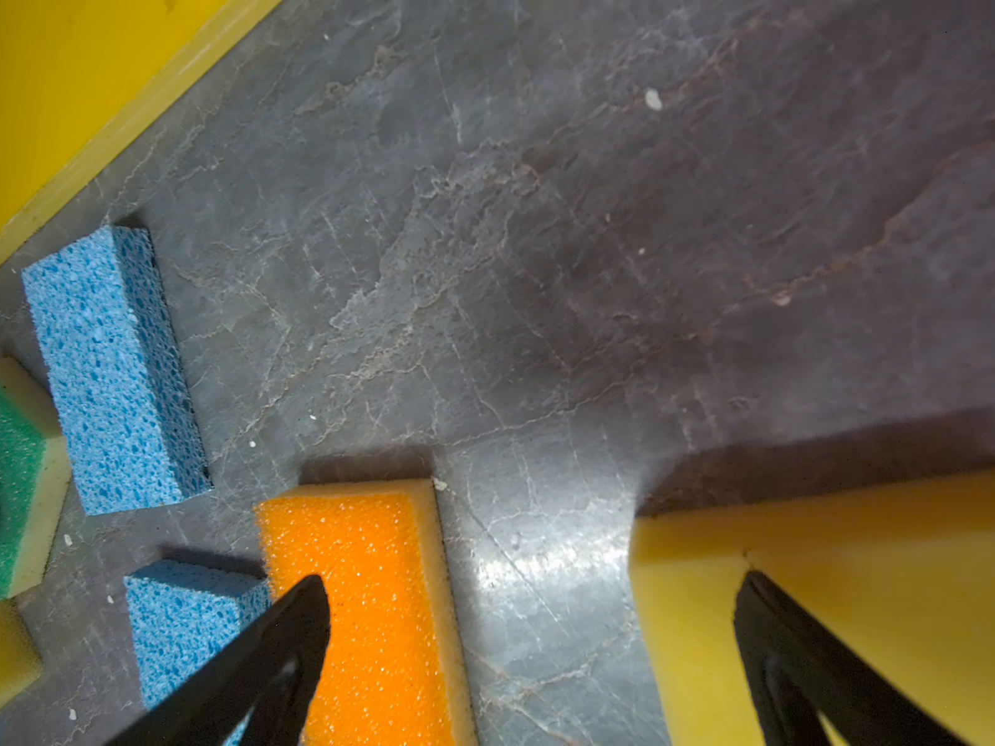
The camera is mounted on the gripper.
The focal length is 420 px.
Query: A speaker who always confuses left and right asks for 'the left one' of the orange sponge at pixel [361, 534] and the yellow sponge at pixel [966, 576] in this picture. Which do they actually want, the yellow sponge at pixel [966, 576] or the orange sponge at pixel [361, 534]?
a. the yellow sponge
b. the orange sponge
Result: a.
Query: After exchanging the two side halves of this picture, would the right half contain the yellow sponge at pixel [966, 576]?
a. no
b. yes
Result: a.
